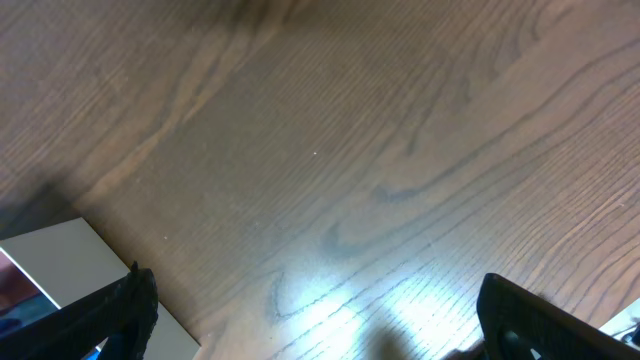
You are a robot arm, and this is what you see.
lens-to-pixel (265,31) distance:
32.0 centimetres
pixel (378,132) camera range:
32.6 centimetres
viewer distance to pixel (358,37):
31.8 centimetres
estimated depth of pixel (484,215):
33.1 centimetres
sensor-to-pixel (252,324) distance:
34.9 centimetres
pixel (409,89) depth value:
32.2 centimetres
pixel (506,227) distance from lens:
33.2 centimetres
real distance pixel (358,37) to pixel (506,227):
24.4 centimetres
